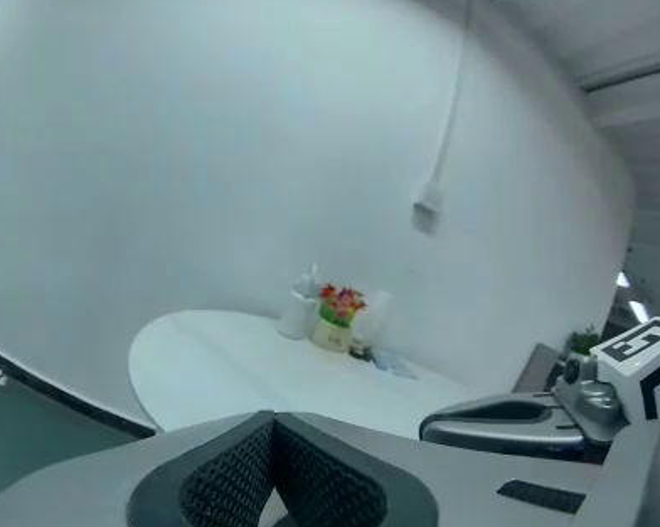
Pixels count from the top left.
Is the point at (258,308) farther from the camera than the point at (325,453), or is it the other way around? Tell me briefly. The farther one is the point at (258,308).
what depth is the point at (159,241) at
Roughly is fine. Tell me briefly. 28 inches from the camera.
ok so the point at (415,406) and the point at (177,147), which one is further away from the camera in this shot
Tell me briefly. I'd go with the point at (177,147).
